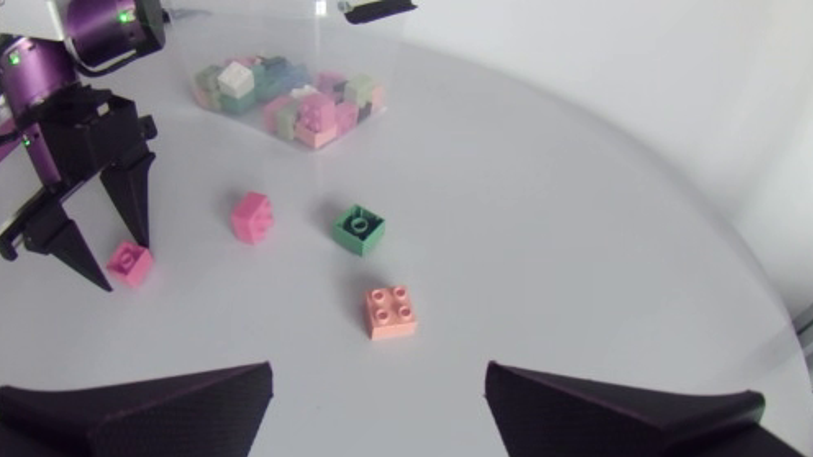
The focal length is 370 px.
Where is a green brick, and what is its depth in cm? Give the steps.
Location: (358, 228)
Endpoints: (337, 219), (378, 240)
Apparent size = √((378 - 337)² + (240 - 219)²) = 46 px
Actual size ≈ 3.8 cm
Distance = focal length · actual size / apparent size = 370 · 3.8 / 46 = 30.6 cm
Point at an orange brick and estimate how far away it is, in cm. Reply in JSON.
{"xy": [392, 312], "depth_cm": 26.0}
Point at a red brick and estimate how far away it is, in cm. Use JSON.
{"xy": [128, 262], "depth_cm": 26.1}
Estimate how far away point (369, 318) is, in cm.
25.8
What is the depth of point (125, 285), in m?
0.270
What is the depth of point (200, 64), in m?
0.359
